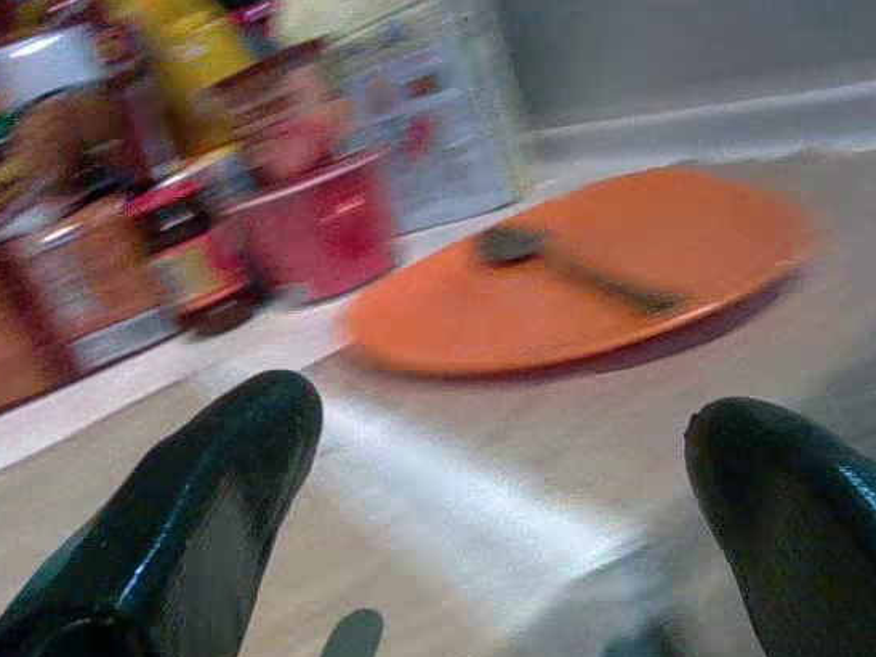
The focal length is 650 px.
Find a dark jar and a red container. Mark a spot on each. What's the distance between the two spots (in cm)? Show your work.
Dark jar: pixel (194, 257), depth: about 44.3 cm
Red container: pixel (319, 234), depth: about 42.8 cm
Difference across the image: about 9.0 cm
Depth difference = 44.3 - 42.8 = 1.5 cm
Straight-line distance = sqrt(difference across the image^2 + depth difference^2) = sqrt(9.0^2 + 1.5^2) = 9.1 cm
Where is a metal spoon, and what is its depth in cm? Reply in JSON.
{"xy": [503, 245], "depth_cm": 39.0}
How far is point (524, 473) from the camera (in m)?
0.20
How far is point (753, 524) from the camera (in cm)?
8.4
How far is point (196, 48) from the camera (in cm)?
47.3
